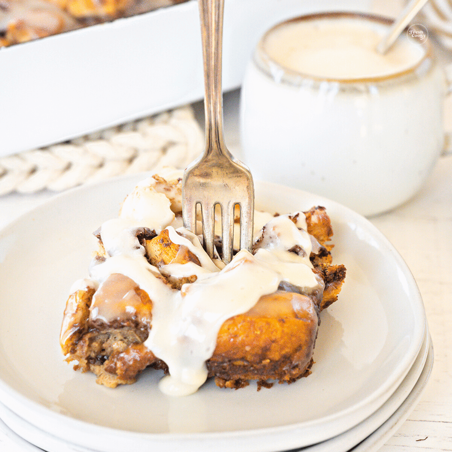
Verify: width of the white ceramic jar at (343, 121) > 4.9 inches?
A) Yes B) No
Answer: B)
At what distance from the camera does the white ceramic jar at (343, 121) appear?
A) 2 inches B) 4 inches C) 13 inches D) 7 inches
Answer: C)
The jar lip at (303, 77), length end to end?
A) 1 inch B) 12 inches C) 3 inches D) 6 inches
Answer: C)
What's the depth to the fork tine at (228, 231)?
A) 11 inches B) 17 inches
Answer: A)
